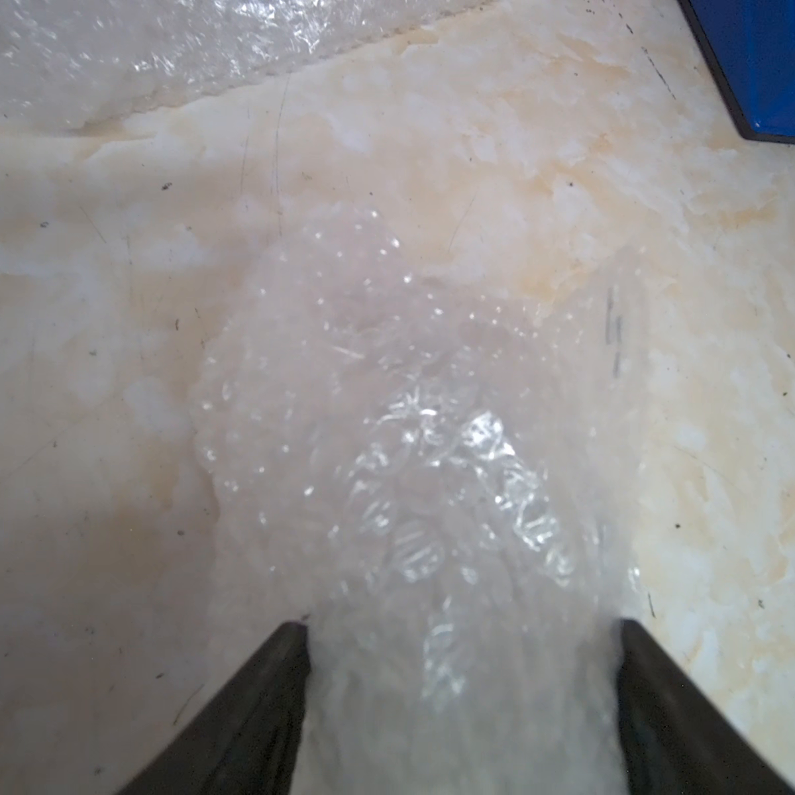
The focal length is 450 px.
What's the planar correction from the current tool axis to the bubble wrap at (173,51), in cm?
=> left: 10.5; up: 12.0
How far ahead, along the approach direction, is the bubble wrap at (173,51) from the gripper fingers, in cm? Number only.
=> 14.0
